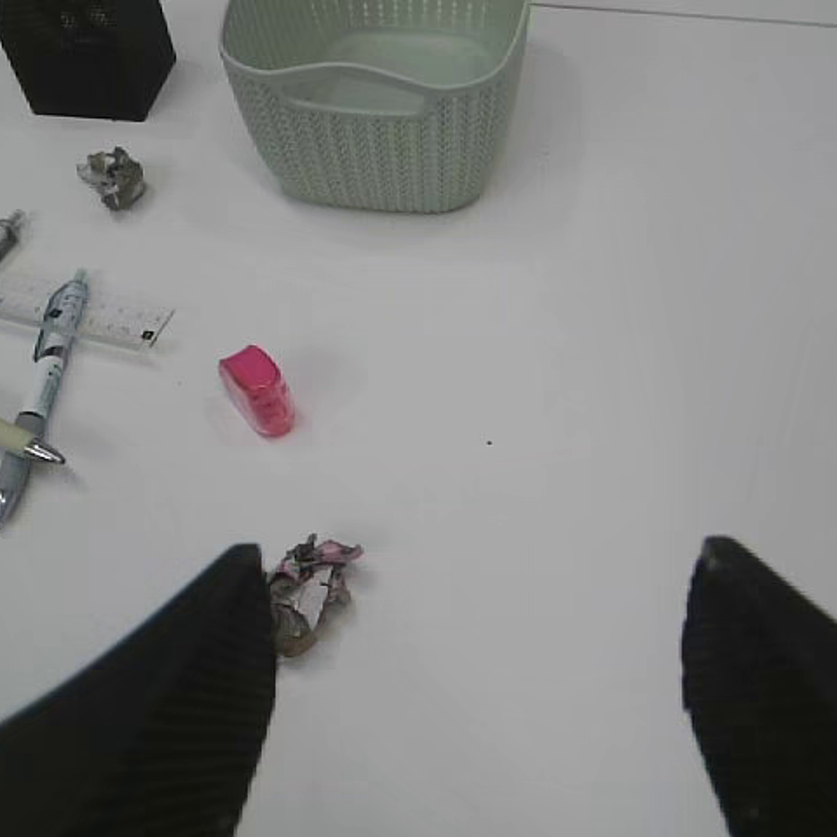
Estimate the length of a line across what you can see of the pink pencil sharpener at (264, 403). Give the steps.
Actual size: about 4.3 cm
Edge pixels: (239, 352), (281, 436)
Size in pixels = sqrt((281 - 239)^2 + (436 - 352)^2) = 94 px
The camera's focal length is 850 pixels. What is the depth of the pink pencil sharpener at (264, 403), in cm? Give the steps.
Distance from the camera = focal length * actual size / size in pixels = 850 * 4.3 / 94 = 38.9 cm
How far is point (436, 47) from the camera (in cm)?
58.9
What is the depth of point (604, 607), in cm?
35.2
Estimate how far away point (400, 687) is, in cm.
33.1
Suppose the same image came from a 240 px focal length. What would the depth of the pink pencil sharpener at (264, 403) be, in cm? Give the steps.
Distance from the camera = focal length * actual size / size in pixels = 240 * 4.3 / 94 = 11.0 cm
